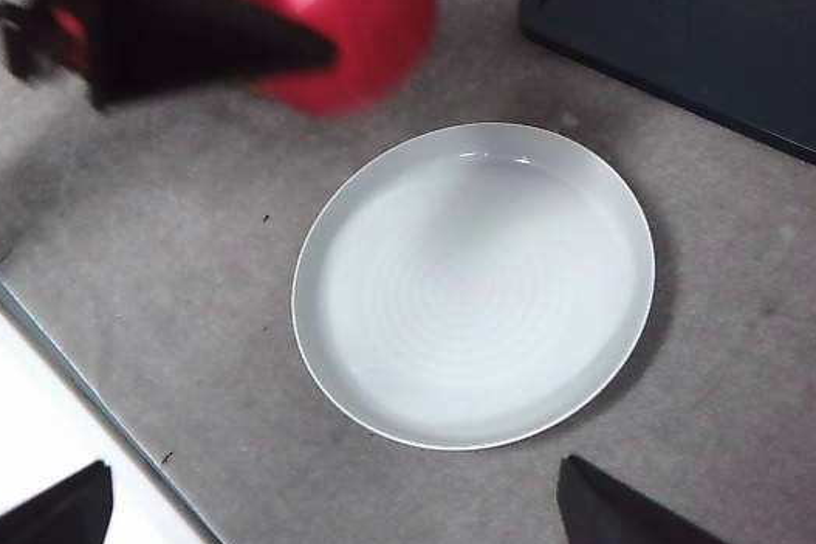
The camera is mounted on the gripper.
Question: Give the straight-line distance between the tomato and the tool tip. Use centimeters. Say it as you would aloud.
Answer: seventeen centimetres

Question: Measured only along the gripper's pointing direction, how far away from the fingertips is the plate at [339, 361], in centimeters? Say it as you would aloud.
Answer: twenty-four centimetres

